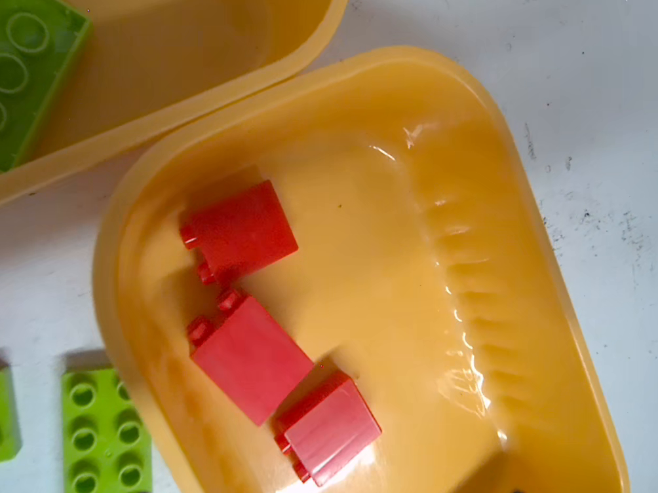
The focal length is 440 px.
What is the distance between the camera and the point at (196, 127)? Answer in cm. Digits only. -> 13.4
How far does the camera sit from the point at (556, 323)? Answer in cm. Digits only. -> 19.6
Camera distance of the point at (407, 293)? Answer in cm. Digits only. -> 23.3
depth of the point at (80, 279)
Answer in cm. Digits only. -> 17.9
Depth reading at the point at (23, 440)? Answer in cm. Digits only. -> 17.0
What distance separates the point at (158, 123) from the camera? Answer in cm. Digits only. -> 12.9
